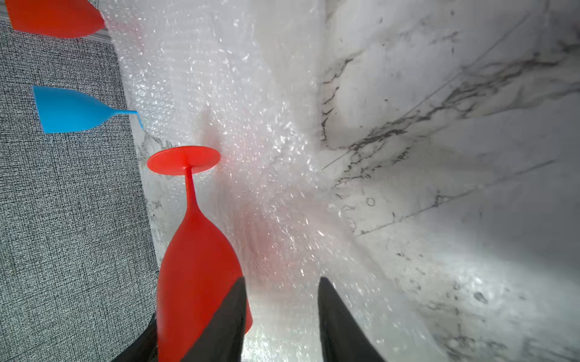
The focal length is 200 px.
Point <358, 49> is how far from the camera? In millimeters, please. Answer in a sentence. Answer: The camera sees point <358, 49> at a depth of 122 mm.
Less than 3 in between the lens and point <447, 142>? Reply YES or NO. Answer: NO.
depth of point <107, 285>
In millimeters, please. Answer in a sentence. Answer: The depth of point <107, 285> is 625 mm.
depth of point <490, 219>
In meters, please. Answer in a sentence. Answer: Point <490, 219> appears at a camera distance of 0.094 m.
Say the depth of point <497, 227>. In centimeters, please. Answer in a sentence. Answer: The camera sees point <497, 227> at a depth of 9.3 cm.
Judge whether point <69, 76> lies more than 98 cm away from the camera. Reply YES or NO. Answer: NO.
